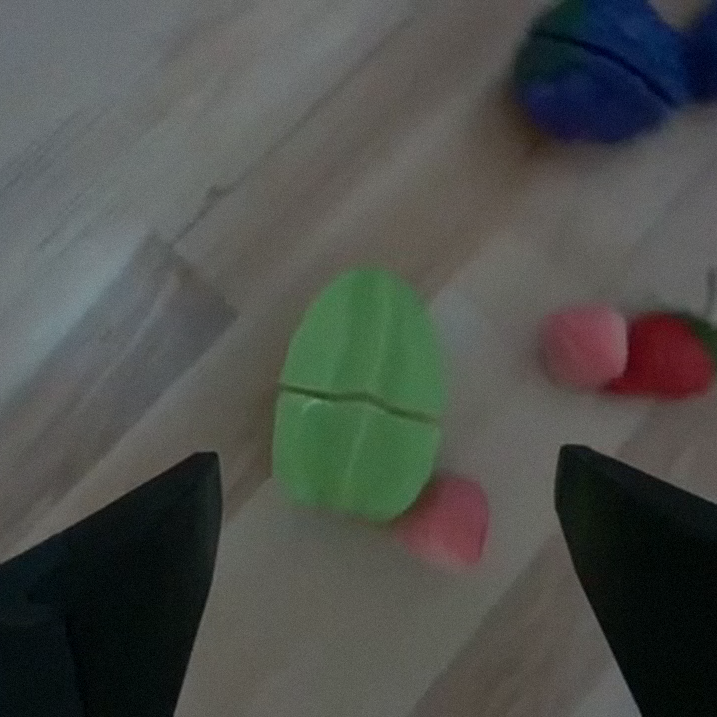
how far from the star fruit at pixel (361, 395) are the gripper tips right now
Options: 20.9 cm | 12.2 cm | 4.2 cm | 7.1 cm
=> 7.1 cm
